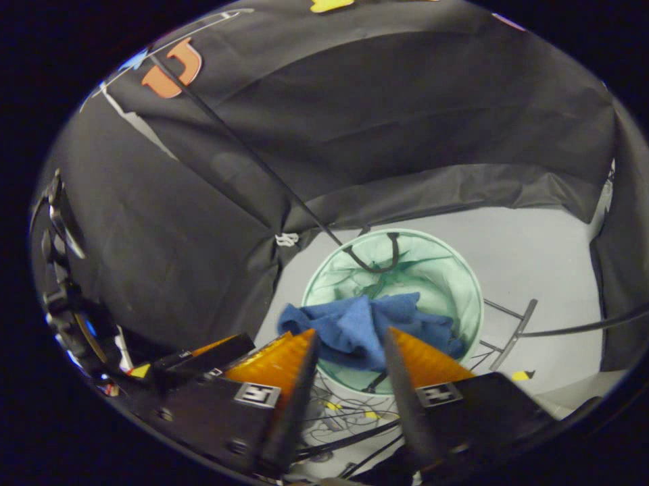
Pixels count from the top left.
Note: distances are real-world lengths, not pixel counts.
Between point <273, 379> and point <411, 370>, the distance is sixty-seven millimetres.
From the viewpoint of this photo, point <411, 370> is eighty-two millimetres away.
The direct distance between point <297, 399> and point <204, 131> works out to seven hundred ten millimetres.
